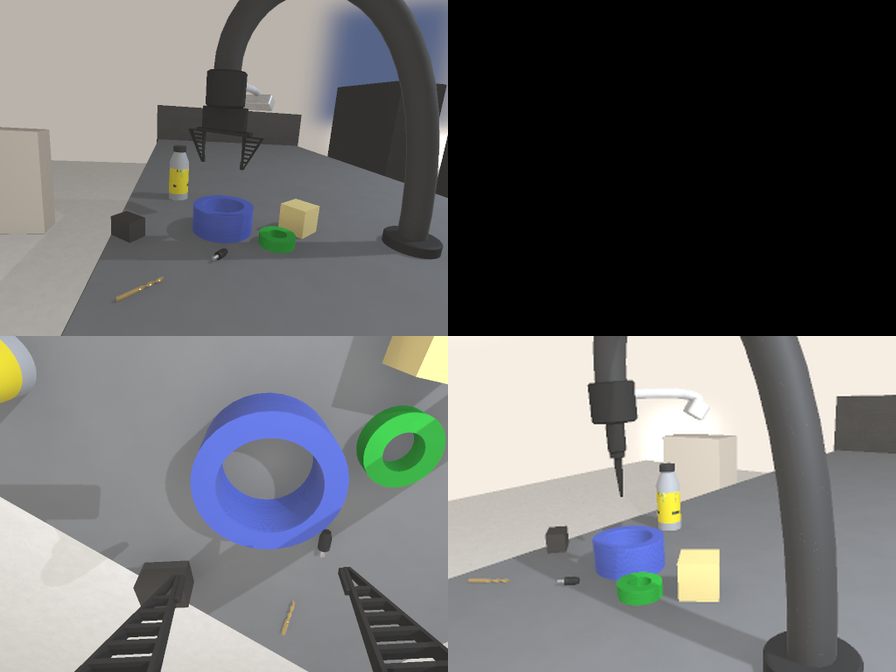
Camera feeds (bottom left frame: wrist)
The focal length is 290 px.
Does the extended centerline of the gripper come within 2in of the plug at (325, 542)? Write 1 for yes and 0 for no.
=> 0
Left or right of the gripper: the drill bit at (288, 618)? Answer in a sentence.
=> To reach the drill bit at (288, 618), the hand has to go right.
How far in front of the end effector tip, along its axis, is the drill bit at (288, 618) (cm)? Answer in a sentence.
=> Along the gripper's pointing direction, the drill bit at (288, 618) lies ahead of the fingertips by 11.0cm.
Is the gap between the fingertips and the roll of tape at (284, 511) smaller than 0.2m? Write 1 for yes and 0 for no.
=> 1
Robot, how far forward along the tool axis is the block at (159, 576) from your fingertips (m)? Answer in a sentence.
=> The gripper's remaining advance to be level with the block at (159, 576) is 0.099m.
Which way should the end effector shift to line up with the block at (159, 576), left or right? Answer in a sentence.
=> The lateral correction needed for the block at (159, 576) is to the left.
